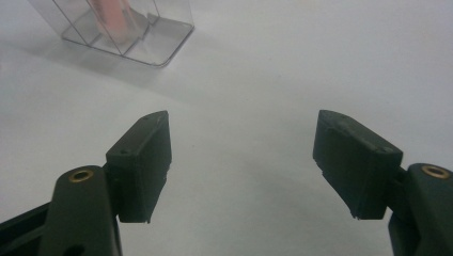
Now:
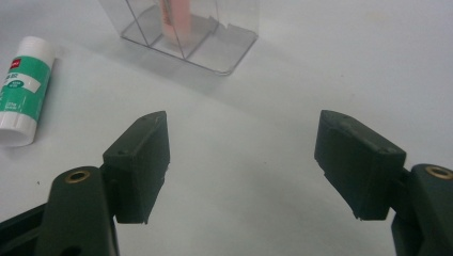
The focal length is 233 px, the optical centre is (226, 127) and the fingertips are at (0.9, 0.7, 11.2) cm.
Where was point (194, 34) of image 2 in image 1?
[133, 31]
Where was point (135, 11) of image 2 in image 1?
[66, 11]
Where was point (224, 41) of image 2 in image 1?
[159, 34]
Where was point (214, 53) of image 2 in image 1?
[146, 47]
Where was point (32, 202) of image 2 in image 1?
out of view
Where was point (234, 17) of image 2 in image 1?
[169, 11]
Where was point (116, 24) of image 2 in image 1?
[54, 25]
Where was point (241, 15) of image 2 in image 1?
[177, 9]
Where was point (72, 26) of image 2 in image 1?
[11, 30]
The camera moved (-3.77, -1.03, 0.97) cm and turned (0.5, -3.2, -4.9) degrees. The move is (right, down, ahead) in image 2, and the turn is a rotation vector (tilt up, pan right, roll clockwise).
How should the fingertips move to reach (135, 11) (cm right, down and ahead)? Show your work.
Same point in image 1: (66, 11)
Lens distortion: small
Without the rotation = (66, 11) rotated by (-0.5, 3.2, 4.9) degrees = (95, 5)
Disparity in x = 95 - 135 = -40 px
Pixels from centre = 95 - 226 = -131 px
Depth = (focal length × move right - pixels from centre × move ahead) / disparity = (233 × (-3.77) - (-131) × 0.97) / (-40) = (-878.41 - (-127.07)) / (-40) = -751.34 / (-40) = 18.8 cm
Right of the camera ≈ -7.4 cm
Down from the camera ≈ -9.5 cm
From the fingertips = (right, down, depth) - fingertips = (-7.4, -9.5, 18.8) - (0.9, 0.7, 11.2) = (-8.3, -10.2, 7.6) cm
Between the fingers? no
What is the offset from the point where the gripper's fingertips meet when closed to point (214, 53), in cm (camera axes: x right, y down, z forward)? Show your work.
Same point in image 1: (146, 47)
Lens distortion: small
Without the rotation = (146, 47) rotated by (-0.5, 3.2, 4.9) degrees = (167, 45)
Disparity in x = 167 - 214 = -47 px
Pixels from centre = 167 - 226 = -59 px
Depth = (focal length × move right - pixels from centre × move ahead) / disparity = (233 × (-3.77) - (-59) × 0.97) / (-47) = (-878.41 - (-57.23)) / (-47) = -821.18 / (-47) = 17.5 cm
Right of the camera = (x - centre x) × depth / focal length = (214 - 226) × 17.5 / 233 = -0.9 cm
Down from the camera = (y - centre y) × depth / focal length = (53 - 127) × 17.5 / 233 = -5.6 cm
From the fingertips = (right, down, depth) - fingertips = (-0.9, -5.6, 17.5) - (0.9, 0.7, 11.2) = (-1.8, -6.3, 6.3) cm
Between the fingers? no
